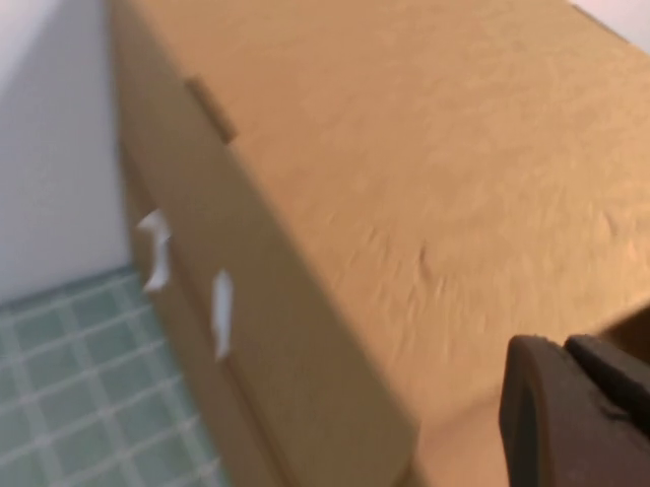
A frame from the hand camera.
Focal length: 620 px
Query: What distance is there between the spot at (237, 105) and the spot at (463, 328), in centimetres? Leave out the unit.
Result: 16.6
Query: How far from the camera would you say the spot at (183, 75) is, in centimetres? Leave out the unit.
Result: 33.0
Query: How far is the box at (406, 152) to the spot at (560, 375), in centimetres? Leave out the unit.
Result: 21.8
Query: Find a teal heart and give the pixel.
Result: Can't see any teal heart
